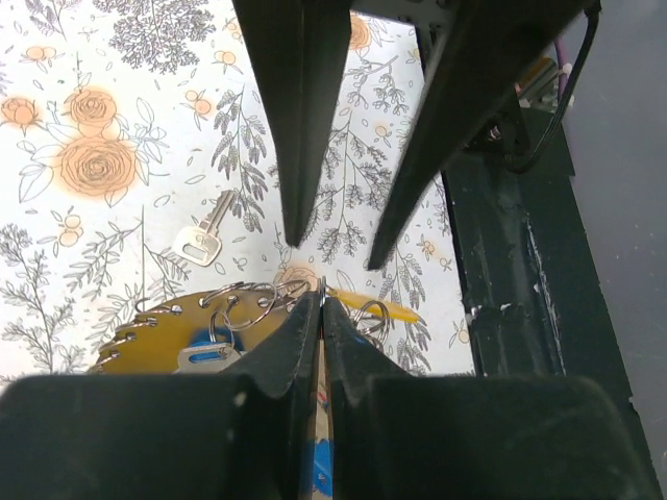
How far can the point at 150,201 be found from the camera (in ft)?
0.807

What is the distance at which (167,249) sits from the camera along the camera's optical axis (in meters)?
0.240

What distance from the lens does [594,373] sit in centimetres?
28.9

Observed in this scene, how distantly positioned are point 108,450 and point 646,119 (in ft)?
1.711

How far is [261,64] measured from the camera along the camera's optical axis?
91mm

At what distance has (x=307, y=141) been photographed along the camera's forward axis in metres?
0.105

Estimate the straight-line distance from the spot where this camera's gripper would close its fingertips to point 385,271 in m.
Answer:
0.129

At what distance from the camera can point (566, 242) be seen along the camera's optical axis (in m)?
0.321

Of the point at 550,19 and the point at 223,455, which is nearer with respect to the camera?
the point at 223,455

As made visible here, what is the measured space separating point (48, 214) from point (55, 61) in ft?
0.348

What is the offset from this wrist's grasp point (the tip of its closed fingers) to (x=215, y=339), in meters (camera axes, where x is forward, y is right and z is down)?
(0.010, -0.042, 0.015)

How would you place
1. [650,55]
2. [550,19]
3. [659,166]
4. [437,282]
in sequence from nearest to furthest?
1. [550,19]
2. [437,282]
3. [659,166]
4. [650,55]

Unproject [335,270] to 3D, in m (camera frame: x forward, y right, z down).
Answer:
(0.263, 0.006, 0.011)

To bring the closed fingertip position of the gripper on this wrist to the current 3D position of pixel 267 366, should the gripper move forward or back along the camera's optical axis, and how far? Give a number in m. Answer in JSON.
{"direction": "back", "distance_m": 0.067}

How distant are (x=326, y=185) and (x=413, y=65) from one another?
145 mm

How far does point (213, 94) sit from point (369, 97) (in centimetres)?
11.8

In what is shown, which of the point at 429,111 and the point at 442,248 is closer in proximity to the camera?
the point at 429,111

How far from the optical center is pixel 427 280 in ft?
0.912

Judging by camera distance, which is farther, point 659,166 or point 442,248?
point 659,166

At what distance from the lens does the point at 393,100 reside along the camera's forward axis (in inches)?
12.68

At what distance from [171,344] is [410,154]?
11.7 cm

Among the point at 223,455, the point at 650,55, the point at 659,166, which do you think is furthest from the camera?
the point at 650,55

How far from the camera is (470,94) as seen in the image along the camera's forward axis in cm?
8.6

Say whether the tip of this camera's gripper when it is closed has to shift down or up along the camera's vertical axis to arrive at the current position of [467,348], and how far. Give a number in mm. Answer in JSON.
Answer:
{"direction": "down", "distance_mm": 45}

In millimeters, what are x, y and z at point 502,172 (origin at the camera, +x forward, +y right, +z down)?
(329, 143, -66)

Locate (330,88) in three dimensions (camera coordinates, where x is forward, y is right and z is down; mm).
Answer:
(112, 2, -45)

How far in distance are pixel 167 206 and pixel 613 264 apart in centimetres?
34.1
